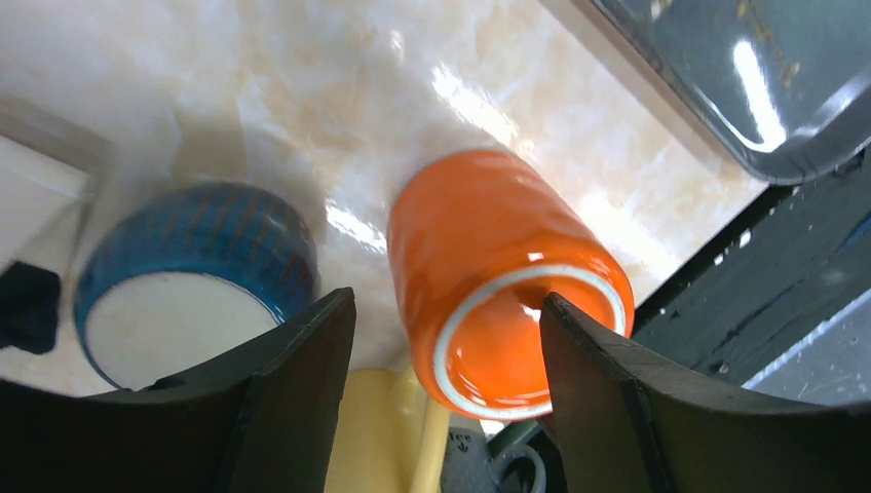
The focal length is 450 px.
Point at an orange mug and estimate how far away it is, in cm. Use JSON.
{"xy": [483, 237], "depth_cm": 14.2}
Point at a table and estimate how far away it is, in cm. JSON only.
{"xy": [307, 62], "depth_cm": 17.4}
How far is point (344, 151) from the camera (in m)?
0.194
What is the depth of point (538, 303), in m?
0.141
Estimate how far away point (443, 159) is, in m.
0.203
